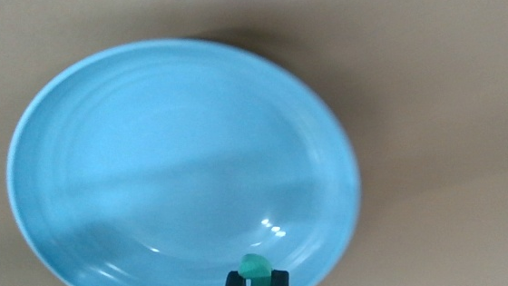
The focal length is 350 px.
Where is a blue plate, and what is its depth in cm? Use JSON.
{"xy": [168, 172], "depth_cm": 21.7}
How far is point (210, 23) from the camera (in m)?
0.19
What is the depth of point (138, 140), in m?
0.21
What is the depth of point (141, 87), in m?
0.19
